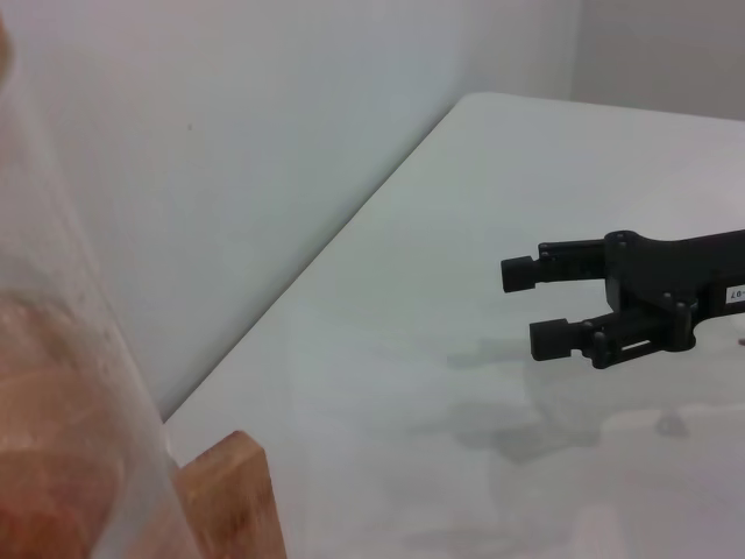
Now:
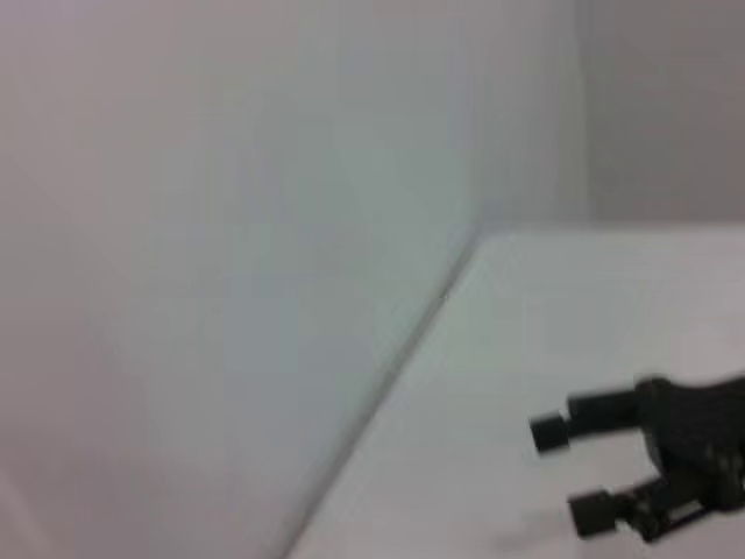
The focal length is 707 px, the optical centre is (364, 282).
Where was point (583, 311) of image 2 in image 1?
[555, 191]
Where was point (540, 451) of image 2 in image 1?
[506, 291]
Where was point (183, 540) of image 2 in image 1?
[145, 343]
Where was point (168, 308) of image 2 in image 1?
[151, 105]
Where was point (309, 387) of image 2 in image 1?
[279, 224]
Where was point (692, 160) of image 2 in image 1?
[677, 73]
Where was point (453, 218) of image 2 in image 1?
[439, 87]
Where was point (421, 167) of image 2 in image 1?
[417, 23]
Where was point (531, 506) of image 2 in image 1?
[481, 353]
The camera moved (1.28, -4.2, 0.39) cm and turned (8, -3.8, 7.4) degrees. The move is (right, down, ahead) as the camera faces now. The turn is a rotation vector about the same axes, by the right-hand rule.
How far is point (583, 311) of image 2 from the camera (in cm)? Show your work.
Same point in image 1: (555, 191)
Lens distortion: small
With the camera's turn undone = (555, 191) rotated by (-8, 3.8, -7.4) degrees = (597, 262)
Disparity in y = 262 - 311 = -49 px
Pixels from centre = 262 - 282 = -20 px
Depth = (focal length · move down - pixels from centre · move ahead) / disparity = (707 · (-4.2) - (-20) · 0.39) / (-49) = (-2969.4 - (-7.8)) / (-49) = -2961.6 / (-49) = 60.4 cm
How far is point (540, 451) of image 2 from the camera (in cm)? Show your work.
Same point in image 1: (506, 291)
Lens distortion: small
With the camera's turn undone = (506, 291) rotated by (-8, 3.8, -7.4) degrees = (564, 369)
Disparity in y = 369 - 451 = -82 px
Pixels from centre = 369 - 282 = 87 px
Depth = (focal length · move down - pixels from centre · move ahead) / disparity = (707 · (-4.2) - 87 · 0.39) / (-82) = (-2969.4 - 33.93) / (-82) = -3003.33 / (-82) = 36.6 cm
